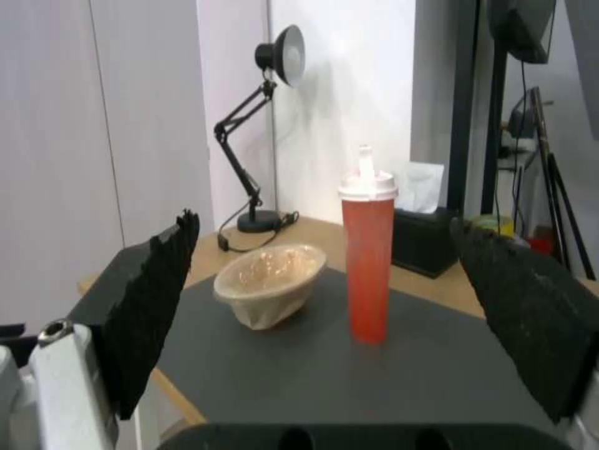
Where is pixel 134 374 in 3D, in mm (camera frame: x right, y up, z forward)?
(-43, -29, 78)

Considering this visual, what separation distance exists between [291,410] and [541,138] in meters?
2.58

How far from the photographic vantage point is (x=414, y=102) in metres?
0.82

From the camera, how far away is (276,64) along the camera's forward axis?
2.730 feet

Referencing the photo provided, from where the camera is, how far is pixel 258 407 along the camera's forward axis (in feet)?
1.23

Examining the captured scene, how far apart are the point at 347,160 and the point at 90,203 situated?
90.7 centimetres

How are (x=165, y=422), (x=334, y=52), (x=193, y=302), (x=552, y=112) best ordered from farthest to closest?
(x=552, y=112)
(x=165, y=422)
(x=334, y=52)
(x=193, y=302)

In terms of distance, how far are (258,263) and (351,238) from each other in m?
0.22

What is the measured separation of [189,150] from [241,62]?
366 millimetres

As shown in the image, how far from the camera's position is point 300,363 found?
0.44 metres

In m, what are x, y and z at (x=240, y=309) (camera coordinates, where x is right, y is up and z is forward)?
(-0.095, -0.100, 0.478)

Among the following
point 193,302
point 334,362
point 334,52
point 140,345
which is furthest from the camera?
point 334,52

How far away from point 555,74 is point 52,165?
129.61 inches

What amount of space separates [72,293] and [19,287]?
142 mm

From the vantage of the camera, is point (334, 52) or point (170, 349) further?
point (334, 52)

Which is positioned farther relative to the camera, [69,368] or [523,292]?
[523,292]

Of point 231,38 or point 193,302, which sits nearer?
point 193,302

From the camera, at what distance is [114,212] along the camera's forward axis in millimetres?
1128

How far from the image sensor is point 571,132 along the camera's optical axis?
2.42 metres

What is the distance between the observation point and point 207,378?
41.9cm

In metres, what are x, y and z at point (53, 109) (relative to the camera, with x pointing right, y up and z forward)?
(-0.793, 0.279, 0.961)

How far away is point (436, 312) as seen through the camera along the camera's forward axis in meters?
0.54

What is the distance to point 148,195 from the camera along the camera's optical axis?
121.1 centimetres
